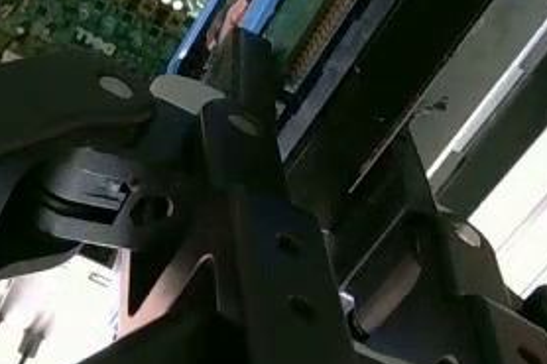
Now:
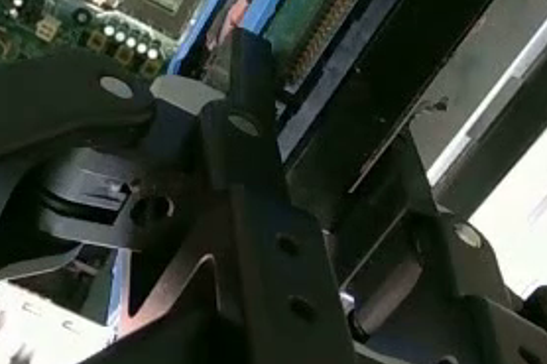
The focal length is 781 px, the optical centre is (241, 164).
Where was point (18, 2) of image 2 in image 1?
out of view
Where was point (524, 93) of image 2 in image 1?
out of view
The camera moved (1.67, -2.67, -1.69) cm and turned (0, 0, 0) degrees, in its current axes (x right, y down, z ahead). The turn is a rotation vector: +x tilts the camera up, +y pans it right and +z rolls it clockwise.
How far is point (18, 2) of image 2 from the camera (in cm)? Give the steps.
Same point in image 1: out of view, so can't triangulate
Depth by eye ~ 46.7 cm
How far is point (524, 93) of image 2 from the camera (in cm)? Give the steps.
Same point in image 1: out of view, so can't triangulate
Depth by eye ~ 31.5 cm
